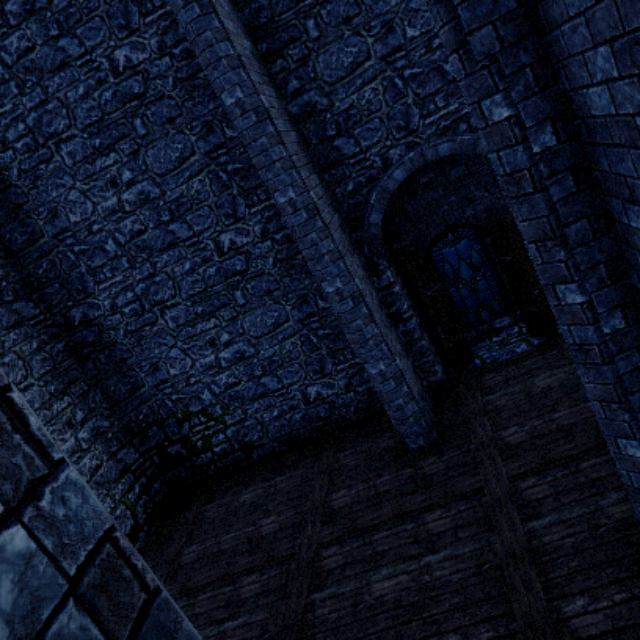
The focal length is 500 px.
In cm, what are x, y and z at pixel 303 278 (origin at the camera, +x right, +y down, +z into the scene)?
(-28, -81, 952)

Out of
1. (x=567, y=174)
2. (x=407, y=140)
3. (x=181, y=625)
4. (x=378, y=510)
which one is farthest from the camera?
(x=407, y=140)

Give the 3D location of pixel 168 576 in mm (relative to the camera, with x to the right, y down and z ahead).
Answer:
(-2517, 4313, 9098)

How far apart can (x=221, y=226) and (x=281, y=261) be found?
1.26m

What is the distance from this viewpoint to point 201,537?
9655 millimetres

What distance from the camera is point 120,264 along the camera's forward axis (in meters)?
10.00

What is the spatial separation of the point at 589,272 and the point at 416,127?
5517mm

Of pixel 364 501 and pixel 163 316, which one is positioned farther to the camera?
pixel 163 316

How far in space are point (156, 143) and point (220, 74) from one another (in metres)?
2.80

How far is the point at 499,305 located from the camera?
12.2m

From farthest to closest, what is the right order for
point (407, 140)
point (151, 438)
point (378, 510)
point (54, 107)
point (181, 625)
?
point (151, 438) → point (54, 107) → point (407, 140) → point (378, 510) → point (181, 625)

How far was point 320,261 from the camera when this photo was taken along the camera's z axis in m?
7.45

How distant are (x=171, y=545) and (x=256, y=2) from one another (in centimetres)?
965

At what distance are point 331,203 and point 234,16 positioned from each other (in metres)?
3.21

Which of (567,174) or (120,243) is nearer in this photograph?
(567,174)

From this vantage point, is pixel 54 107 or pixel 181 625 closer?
pixel 181 625

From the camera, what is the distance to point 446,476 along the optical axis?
7.62 metres

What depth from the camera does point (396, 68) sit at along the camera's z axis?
793cm

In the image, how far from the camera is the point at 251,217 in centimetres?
924

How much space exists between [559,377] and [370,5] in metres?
6.85

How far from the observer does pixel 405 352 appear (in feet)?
30.2

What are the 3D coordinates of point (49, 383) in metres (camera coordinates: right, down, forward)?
(-4.99, 1.14, 9.91)

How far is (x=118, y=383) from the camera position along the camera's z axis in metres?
10.9
